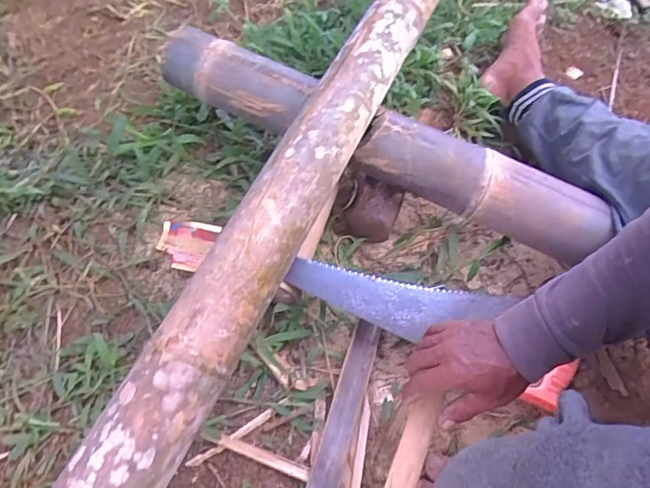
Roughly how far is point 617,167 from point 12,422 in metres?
0.836

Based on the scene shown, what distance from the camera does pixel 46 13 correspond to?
0.956 metres

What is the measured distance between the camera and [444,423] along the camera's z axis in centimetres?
49.1

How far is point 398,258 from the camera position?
27.60 inches

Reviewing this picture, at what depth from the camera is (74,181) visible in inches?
28.60

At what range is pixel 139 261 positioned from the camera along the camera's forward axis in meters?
0.673

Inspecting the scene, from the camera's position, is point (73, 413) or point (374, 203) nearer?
point (73, 413)

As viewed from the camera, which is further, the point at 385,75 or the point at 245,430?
the point at 385,75

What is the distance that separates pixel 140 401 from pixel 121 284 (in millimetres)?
293

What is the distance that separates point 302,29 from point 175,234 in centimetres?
49.3

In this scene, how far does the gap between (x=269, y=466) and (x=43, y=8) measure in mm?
996

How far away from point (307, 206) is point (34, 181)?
482mm

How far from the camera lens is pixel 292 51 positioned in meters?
0.905

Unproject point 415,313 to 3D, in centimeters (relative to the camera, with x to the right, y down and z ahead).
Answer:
(11.9, 9.1, 61.7)

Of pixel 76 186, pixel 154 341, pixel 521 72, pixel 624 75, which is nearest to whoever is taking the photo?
pixel 154 341

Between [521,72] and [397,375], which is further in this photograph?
[521,72]

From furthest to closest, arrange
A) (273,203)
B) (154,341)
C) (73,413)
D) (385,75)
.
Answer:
(385,75), (73,413), (273,203), (154,341)

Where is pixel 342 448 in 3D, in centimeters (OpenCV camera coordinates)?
(2.0, 24.2, 55.6)

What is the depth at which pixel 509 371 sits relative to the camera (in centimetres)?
45.9

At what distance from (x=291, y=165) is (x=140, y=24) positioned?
66.1 centimetres

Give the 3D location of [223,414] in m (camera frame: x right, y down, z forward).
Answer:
(-0.126, 0.211, 0.580)

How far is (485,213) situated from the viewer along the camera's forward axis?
0.636 metres

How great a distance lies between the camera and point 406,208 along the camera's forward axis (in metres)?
0.764
